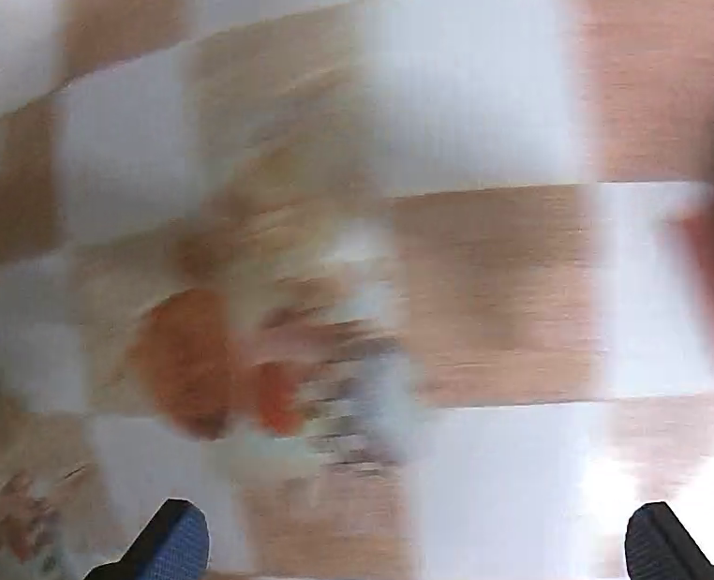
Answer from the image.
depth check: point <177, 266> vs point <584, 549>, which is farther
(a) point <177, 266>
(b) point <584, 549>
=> (a)
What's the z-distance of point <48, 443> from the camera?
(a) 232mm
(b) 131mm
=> (a)
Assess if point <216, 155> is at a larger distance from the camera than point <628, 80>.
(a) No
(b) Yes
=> (b)
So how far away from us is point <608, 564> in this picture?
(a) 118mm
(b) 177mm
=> (b)
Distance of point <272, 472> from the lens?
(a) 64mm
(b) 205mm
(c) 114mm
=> (b)
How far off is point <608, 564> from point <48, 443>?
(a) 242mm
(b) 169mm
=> (a)
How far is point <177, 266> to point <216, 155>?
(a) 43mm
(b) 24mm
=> (a)
